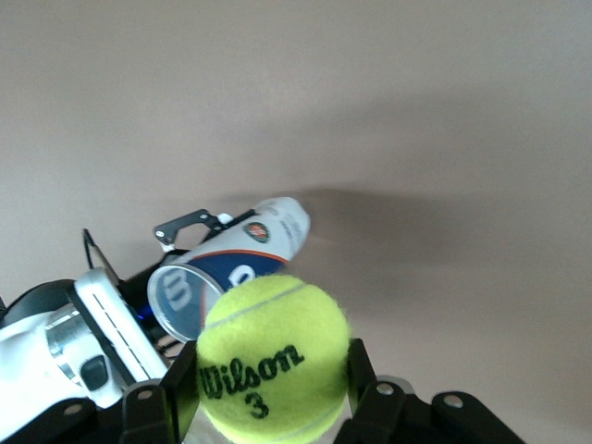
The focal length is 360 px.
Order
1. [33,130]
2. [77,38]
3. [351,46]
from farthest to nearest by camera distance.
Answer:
[33,130]
[77,38]
[351,46]

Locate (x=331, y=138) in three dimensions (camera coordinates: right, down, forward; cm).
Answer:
(4.0, -10.2, 43.0)

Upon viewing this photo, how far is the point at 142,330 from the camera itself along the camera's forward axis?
0.24 metres

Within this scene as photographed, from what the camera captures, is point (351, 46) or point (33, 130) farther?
point (33, 130)

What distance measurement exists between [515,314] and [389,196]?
198 millimetres

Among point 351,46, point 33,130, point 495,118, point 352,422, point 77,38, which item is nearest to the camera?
point 352,422

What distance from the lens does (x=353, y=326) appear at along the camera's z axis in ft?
1.71

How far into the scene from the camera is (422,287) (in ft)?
1.48

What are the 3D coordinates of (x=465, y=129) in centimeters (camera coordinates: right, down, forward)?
(17.0, -9.5, 36.2)

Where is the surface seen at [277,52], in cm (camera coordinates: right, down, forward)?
(-2.5, -20.2, 42.1)

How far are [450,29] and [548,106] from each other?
115 millimetres

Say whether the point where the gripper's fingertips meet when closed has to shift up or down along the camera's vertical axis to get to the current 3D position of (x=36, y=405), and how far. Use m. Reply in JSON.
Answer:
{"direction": "down", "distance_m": 0.059}

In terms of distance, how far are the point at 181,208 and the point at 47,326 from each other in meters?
0.35

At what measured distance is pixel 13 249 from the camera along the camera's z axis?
76.8 cm

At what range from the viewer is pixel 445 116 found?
0.37 m

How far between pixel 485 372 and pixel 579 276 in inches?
6.69

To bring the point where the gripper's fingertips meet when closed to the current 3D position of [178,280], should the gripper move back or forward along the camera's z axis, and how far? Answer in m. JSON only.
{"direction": "forward", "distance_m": 0.082}

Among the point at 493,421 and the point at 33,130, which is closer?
the point at 493,421

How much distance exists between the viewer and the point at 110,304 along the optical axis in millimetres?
237

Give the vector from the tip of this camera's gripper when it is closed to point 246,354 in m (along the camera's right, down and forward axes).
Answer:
(-0.008, -0.013, -0.036)

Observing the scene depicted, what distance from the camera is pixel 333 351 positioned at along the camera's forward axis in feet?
0.44

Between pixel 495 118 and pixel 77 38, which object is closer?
pixel 495 118

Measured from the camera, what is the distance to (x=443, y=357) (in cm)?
47.6

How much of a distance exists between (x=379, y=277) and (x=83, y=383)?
34.8 cm

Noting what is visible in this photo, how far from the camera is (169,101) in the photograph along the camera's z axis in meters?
0.52

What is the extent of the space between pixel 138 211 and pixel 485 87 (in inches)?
21.47

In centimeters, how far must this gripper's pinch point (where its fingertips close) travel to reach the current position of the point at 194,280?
10.7
